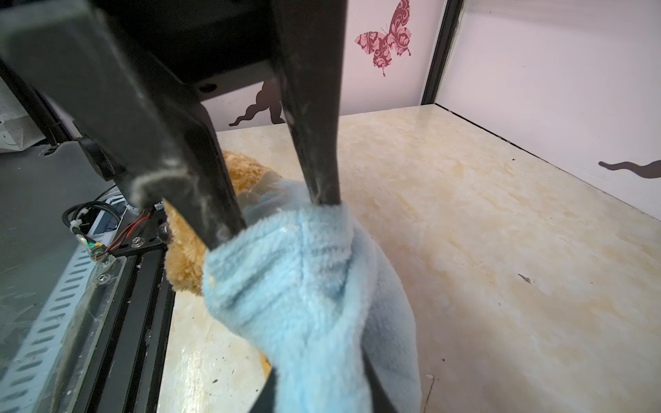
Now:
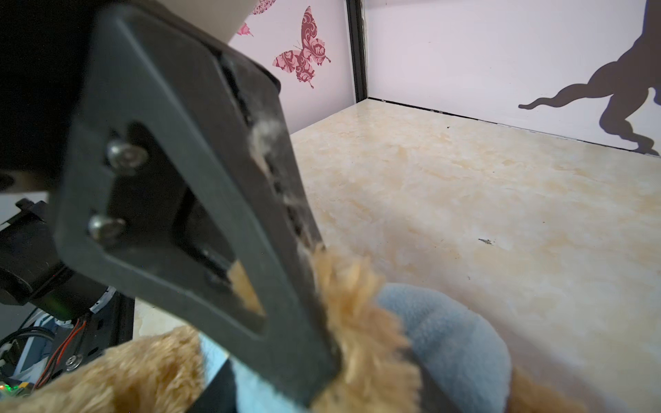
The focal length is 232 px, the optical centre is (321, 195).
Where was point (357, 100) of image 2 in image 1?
[423, 103]
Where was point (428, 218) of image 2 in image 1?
[471, 238]
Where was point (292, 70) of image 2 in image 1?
[371, 52]
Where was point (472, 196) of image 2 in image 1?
[521, 232]
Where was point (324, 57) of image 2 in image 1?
[406, 48]
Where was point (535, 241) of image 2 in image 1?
[577, 296]
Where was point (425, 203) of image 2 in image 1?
[471, 223]
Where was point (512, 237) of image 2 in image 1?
[553, 284]
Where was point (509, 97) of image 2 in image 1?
[593, 152]
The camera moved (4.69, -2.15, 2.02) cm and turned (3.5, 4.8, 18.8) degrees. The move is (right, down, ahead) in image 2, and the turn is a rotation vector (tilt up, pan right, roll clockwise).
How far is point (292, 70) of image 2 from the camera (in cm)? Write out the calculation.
Match in image 1: (371, 52)
Lens distortion: small, but non-square pixels can throw off triangulation
Depth by eye ≈ 67.6 cm
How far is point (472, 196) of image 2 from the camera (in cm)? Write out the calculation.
Match in image 1: (521, 232)
Lens distortion: small
Corrected for the turn = (521, 232) rotated by (-3.5, -4.8, -18.8) degrees = (493, 184)
Shift in x = 493 − 472 = 21 px
Pixels from centre = 493 − 321 = 172 px
Depth = (focal length × move right − pixels from centre × move ahead) / shift = (232 × 4.69 − 172 × 2.02) / 21 = (1088.08 − 347.44) / 21 = 740.64 / 21 = 35.3 cm
